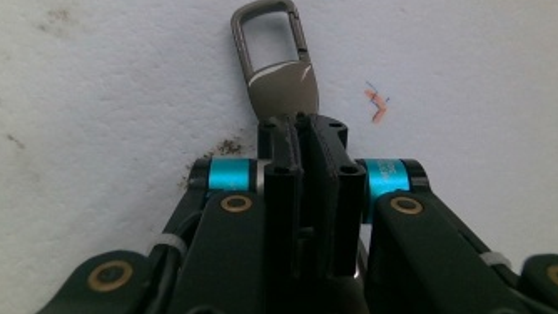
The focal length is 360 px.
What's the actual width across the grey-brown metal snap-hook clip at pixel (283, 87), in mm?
21 mm
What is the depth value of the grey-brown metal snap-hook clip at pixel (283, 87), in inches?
3.7 in
